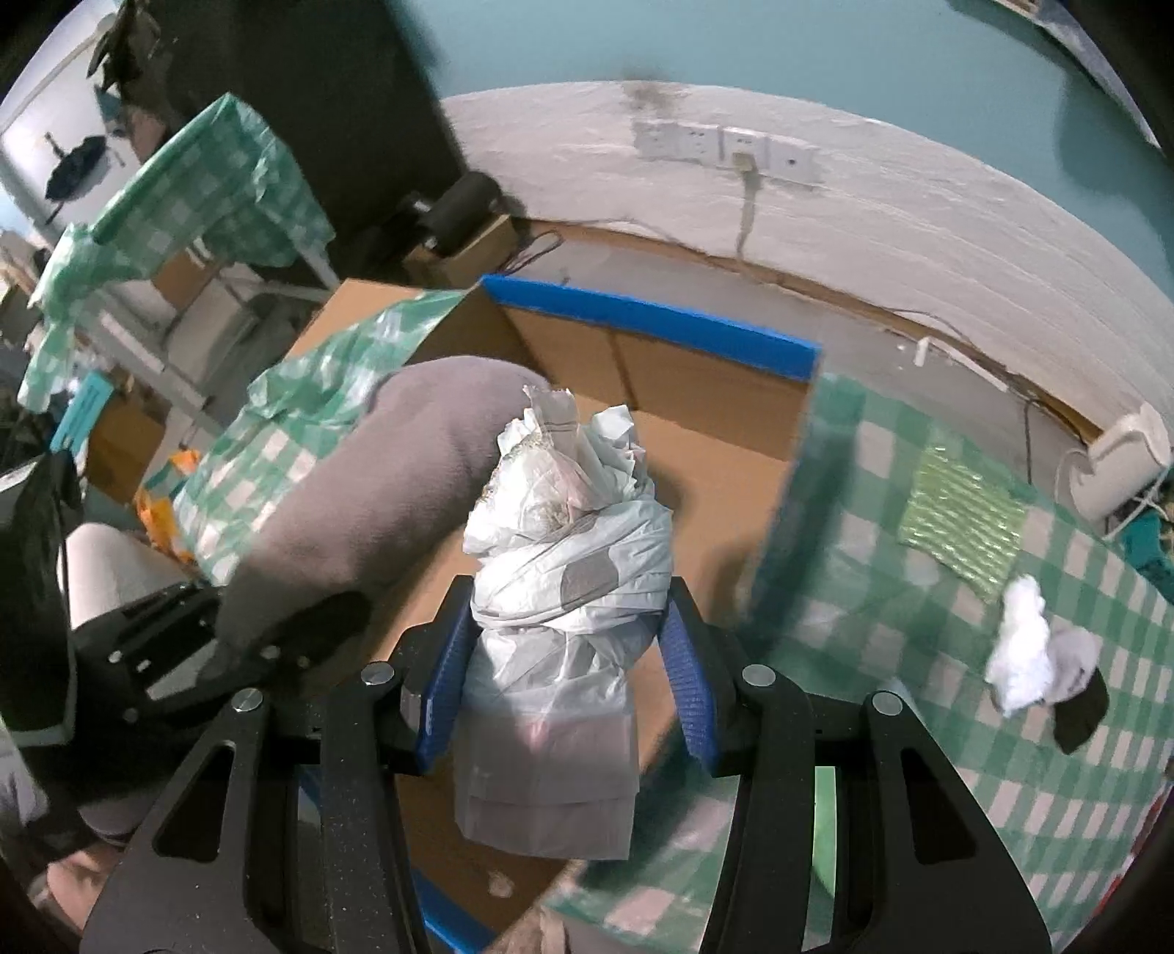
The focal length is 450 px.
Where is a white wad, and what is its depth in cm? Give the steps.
Location: (569, 531)
Opposite edges: (472, 611), (651, 639)
Apparent size = √((651 - 472)² + (639 - 611)²) = 181 px
True size ≈ 4.2 cm
Distance = focal length × true size / apparent size = 450 × 4.2 / 181 = 10.4 cm
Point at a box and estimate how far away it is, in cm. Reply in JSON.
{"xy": [715, 392], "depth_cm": 25.2}
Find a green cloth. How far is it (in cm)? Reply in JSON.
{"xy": [271, 216], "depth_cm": 52.3}
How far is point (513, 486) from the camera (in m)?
0.104
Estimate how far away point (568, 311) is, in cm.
26.6
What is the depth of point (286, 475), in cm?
41.2
